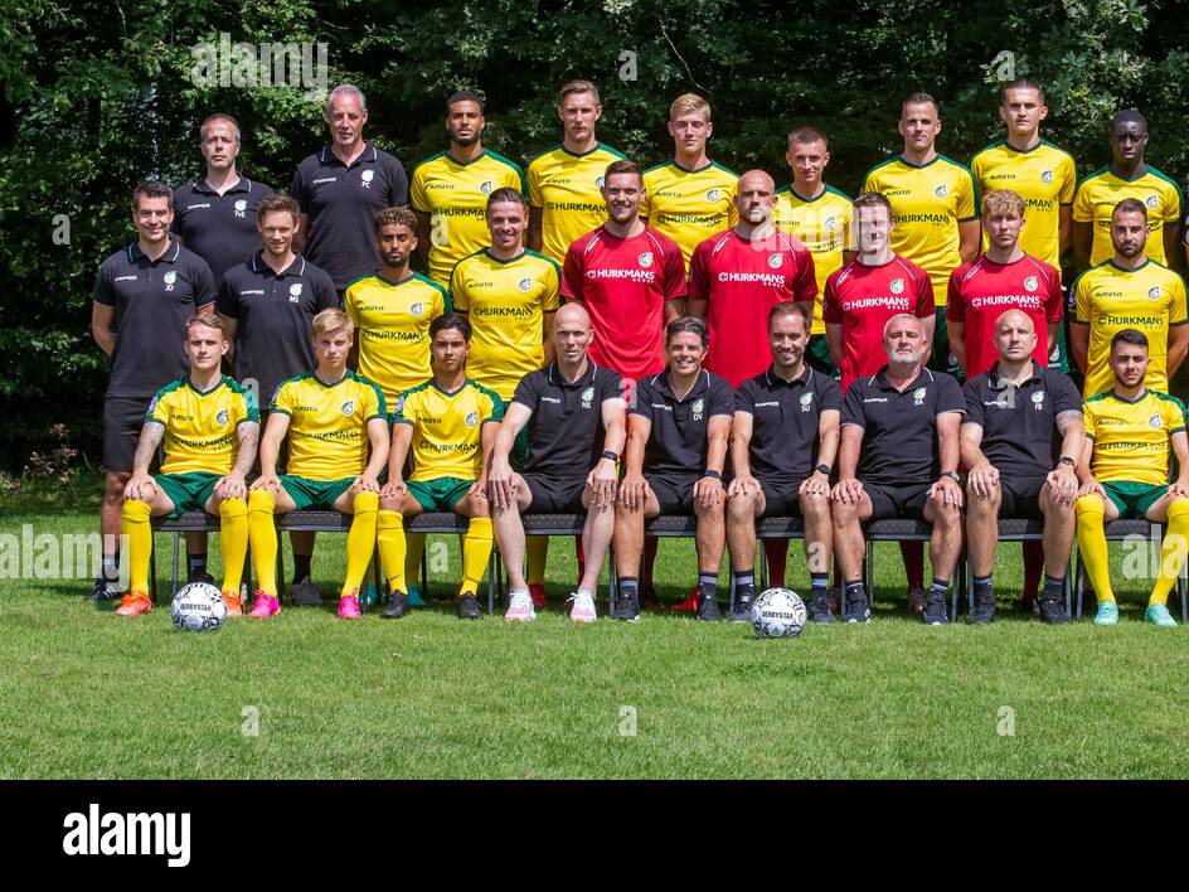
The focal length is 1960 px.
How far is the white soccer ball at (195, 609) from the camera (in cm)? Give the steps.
Edge pixels: (169, 606), (226, 606)
Real size ≈ 24.7 cm
Apparent size = 226 - 169 = 57 px
Distance = focal length × real size / apparent size = 1960 × 24.7 / 57 = 849.3 cm
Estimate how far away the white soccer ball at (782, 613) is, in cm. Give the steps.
Edge pixels: (750, 613), (807, 613)
Real size ≈ 24.3 cm
Apparent size = 807 - 750 = 57 px
Distance = focal length × real size / apparent size = 1960 × 24.3 / 57 = 835.6 cm
